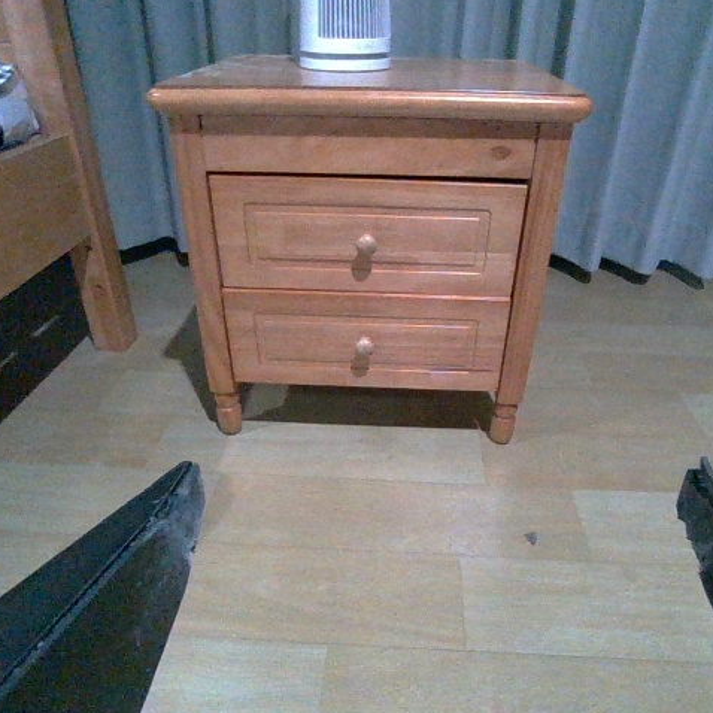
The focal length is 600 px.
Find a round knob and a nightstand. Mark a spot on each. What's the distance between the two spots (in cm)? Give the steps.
Round knob: at (366, 243), depth ≈ 70.2 cm
Nightstand: at (370, 212), depth ≈ 69.0 cm
Gap across the image ≈ 3.4 cm
Depth gap = 70.2 - 69.0 = 1.2 cm
Straight-line distance = √(gap across the image² + depth gap²) = √(3.4² + 1.2²) = 3.6 cm
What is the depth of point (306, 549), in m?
0.713
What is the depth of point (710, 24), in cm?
107.2
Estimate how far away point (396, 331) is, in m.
0.759
